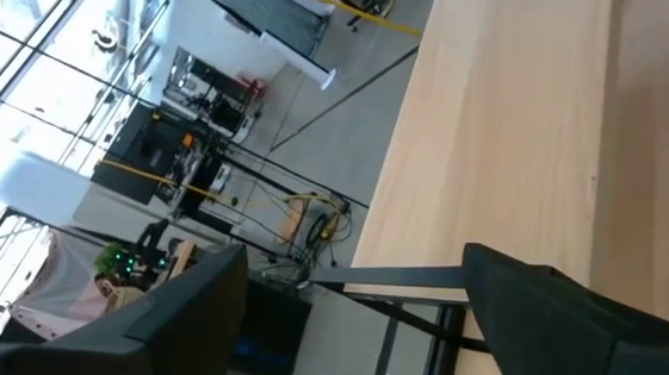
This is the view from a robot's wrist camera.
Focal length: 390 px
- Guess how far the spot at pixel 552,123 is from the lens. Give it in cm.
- 21.9cm
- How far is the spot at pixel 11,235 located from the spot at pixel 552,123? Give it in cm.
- 416.3cm
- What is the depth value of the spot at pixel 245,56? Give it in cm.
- 463.1cm
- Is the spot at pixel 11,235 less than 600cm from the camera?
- Yep
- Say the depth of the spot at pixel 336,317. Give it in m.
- 2.118m
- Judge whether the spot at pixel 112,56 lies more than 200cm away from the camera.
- Yep
